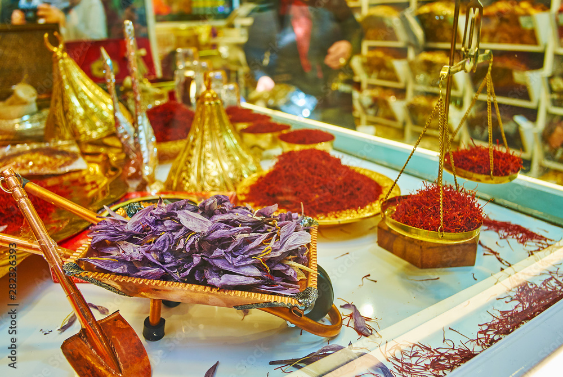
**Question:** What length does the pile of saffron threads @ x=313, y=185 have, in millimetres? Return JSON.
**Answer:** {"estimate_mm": 218}

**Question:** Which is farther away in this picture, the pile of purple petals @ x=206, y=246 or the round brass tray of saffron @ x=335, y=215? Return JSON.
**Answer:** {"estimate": "round brass tray of saffron"}

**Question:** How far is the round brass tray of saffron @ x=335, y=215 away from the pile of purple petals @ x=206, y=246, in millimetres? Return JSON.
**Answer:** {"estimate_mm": 289}

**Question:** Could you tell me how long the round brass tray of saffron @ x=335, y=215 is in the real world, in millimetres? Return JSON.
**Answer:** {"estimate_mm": 265}

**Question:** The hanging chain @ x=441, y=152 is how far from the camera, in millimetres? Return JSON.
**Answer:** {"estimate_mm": 599}

